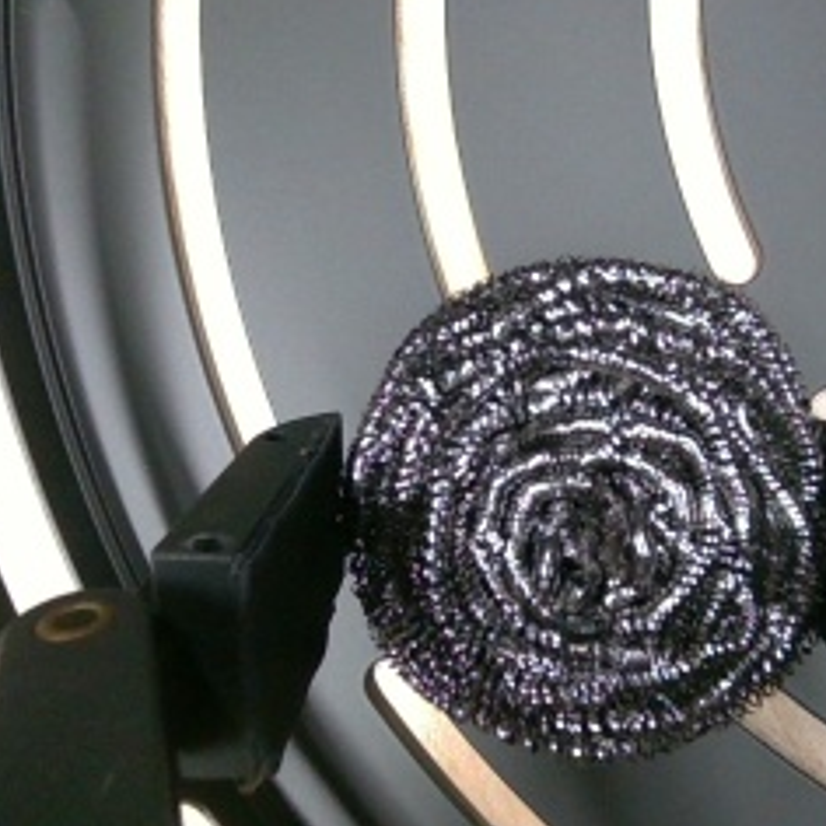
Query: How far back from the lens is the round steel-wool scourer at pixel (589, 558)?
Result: Close to 0.069 metres.
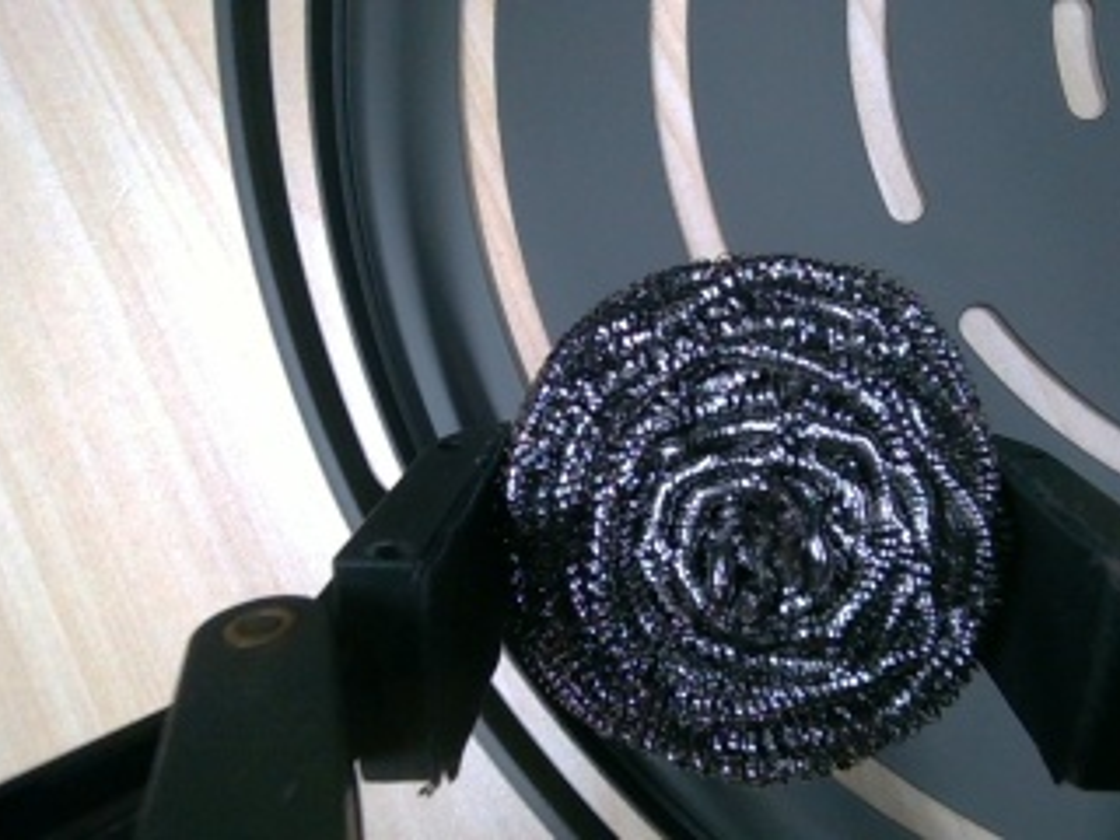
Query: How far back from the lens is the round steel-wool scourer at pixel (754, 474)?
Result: Close to 0.068 metres.
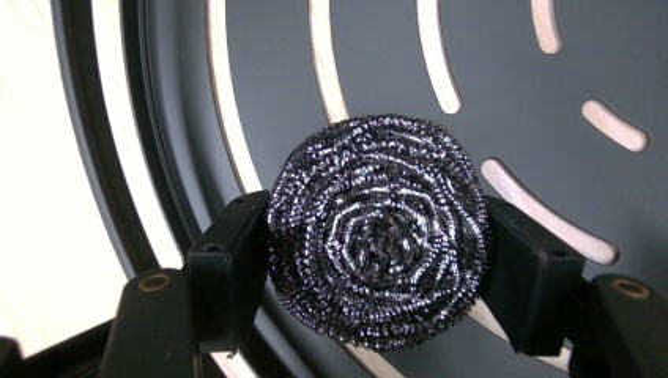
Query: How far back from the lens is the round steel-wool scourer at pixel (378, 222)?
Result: Close to 0.068 metres.
